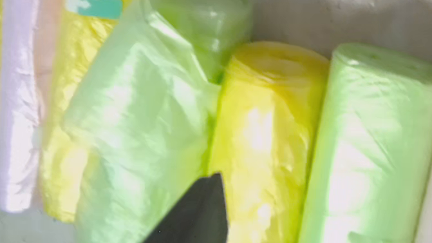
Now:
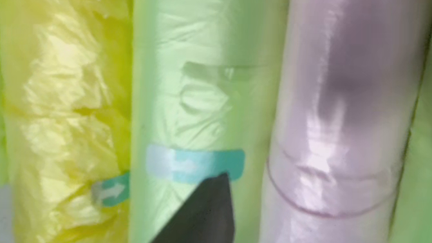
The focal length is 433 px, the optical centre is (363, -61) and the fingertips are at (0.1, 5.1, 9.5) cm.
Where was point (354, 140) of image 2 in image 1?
out of view
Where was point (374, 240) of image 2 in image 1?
out of view
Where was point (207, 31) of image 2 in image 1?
[367, 210]
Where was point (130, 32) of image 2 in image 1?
[304, 195]
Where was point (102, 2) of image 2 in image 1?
[291, 173]
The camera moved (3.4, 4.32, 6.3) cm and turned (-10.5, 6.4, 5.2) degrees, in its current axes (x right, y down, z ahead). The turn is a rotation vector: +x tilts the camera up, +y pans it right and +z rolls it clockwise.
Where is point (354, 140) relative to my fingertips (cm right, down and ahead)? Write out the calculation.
Same point in image 1: out of view, so can't triangulate
Estimated depth ~ 12.0 cm
Right of the camera ~ -0.2 cm
Down from the camera ~ 5.2 cm
From the fingertips = (right, down, depth) - fingertips = (-0.2, 5.2, 12.0) - (0.1, 5.1, 9.5) = (-0.3, 0.1, 2.5) cm
Would the fingertips close on that exact spot? no
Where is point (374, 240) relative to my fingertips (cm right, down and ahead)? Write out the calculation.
Same point in image 1: out of view, so can't triangulate
Estimated depth ~ 12.6 cm
Right of the camera ~ 0.3 cm
Down from the camera ~ 8.1 cm
From the fingertips = (right, down, depth) - fingertips = (0.3, 8.1, 12.6) - (0.1, 5.1, 9.5) = (0.2, 3.0, 3.1) cm
Would the fingertips close on that exact spot? no
